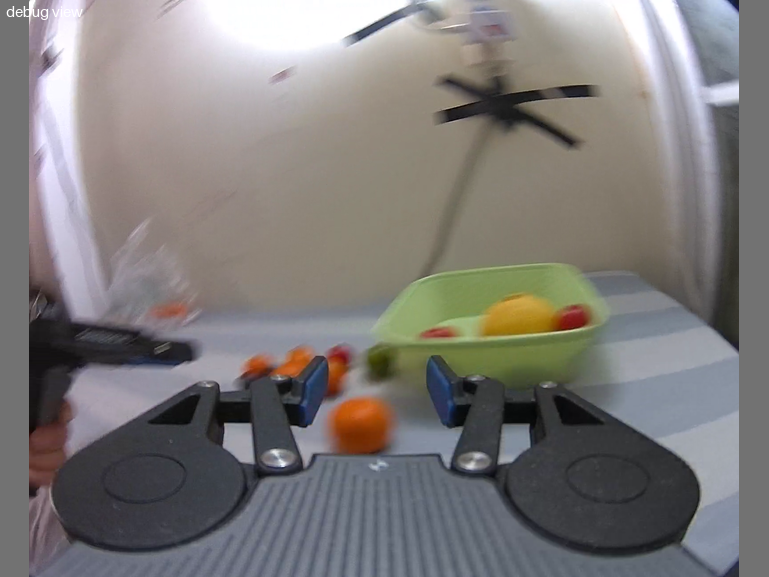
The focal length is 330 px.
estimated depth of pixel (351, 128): 17.7 inches
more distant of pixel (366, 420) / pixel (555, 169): Pixel (555, 169)
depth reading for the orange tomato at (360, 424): 7.7 inches
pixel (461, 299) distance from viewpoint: 14.6 inches
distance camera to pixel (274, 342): 17.2 inches
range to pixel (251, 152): 19.9 inches
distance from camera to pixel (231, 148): 20.2 inches
